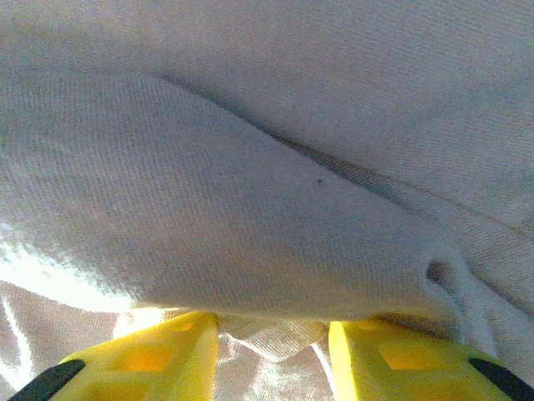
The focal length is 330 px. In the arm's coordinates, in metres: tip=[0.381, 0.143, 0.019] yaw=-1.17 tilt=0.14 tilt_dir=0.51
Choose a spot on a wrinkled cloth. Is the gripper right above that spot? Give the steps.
Wrinkled cloth: pixel (284, 167)
Going straight down, the gripper lands at: (273, 325)
Gap right in the image ≈ 0.003 m
Gap up in the image ≈ 0.048 m
Image right, in the arm's axes = (cos(yaw), sin(yaw)) = (cos(-1.17), sin(-1.17)) = (0.390, -0.921)
Image up, in the arm's axes = (-sin(yaw), cos(yaw)) = (0.921, 0.390)
Move = gap right × image right + gap up × image up = 0.003 × (0.390, -0.921) + 0.048 × (0.921, 0.390) = (0.045, 0.016) m
New position = tip + move = (0.381, 0.143) + (0.045, 0.016) = (0.426, 0.159) m
Distance to move = √(0.045² + 0.016²) = 0.048 m
Lined up (within 0.02 m)? 0.048 ≥ 0.02, so no
